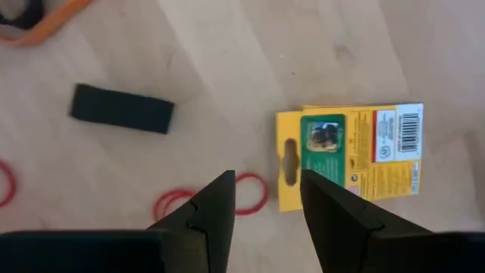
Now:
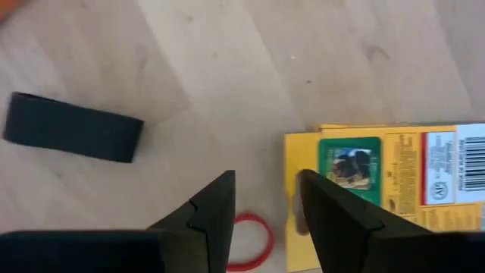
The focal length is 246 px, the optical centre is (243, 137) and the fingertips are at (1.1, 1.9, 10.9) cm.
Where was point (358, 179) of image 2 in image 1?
[329, 144]
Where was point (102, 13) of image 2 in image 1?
[137, 19]
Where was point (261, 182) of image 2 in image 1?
[259, 149]
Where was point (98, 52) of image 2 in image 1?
[134, 49]
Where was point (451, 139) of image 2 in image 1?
[393, 115]
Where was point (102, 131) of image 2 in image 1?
[145, 111]
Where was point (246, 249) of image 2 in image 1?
[247, 199]
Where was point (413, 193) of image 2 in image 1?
[367, 154]
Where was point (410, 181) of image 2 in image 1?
[365, 145]
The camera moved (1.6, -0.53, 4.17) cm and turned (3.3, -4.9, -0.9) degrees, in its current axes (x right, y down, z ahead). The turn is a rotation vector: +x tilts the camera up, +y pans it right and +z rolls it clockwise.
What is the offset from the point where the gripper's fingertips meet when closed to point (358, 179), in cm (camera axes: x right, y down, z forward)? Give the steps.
Same point in image 1: (329, 144)
Lens distortion: small
With the camera's turn undone = (329, 144) rotated by (-3.3, 4.9, 0.9) degrees = (354, 160)
Disparity in y = 160 − 179 = -19 px
Pixels from centre = 160 − 137 = 23 px
Depth = (focal length × move down − pixels from centre × move ahead) ÷ disparity = (246 × (-0.53) − 23 × 4.17) ÷ (-19) = (-130.38 − 95.91) ÷ (-19) = -226.29 ÷ (-19) = 11.9 cm
Right of the camera = (x − centre x) × depth ÷ focal length = (358 − 243) × 11.9 ÷ 246 = 5.6 cm
Down from the camera = (y − centre y) × depth ÷ focal length = (179 − 137) × 11.9 ÷ 246 = 2.0 cm
Offset = (right, down, depth) − fingertips = (5.6, 2.0, 11.9) − (1.1, 1.9, 10.9) = (4.5, 0.1, 1.0) cm
If I closed now, would that point be between the fingertips? maybe
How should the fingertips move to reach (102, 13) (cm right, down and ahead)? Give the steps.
Same point in image 1: (137, 19)
Lens distortion: small
With the camera's turn undone = (137, 19) rotated by (-3.3, 4.9, 0.9) degrees = (165, 38)
Disparity in x = 165 − 102 = 63 px
Pixels from centre = 165 − 243 = -78 px
Depth = (focal length × move right − pixels from centre × move ahead) ÷ disparity = (246 × 1.6 − (-78) × 4.17) ÷ 63 = (393.6 − (-325.26)) ÷ 63 = 718.86 ÷ 63 = 11.4 cm
Right of the camera = (x − centre x) × depth ÷ focal length = (102 − 243) × 11.4 ÷ 246 = -6.5 cm
Down from the camera = (y − centre y) × depth ÷ focal length = (13 − 137) × 11.4 ÷ 246 = -5.7 cm
Offset = (right, down, depth) − fingertips = (-6.5, -5.7, 11.4) − (1.1, 1.9, 10.9) = (-7.6, -7.6, 0.5) cm
If I closed now, would that point be between the fingertips? no
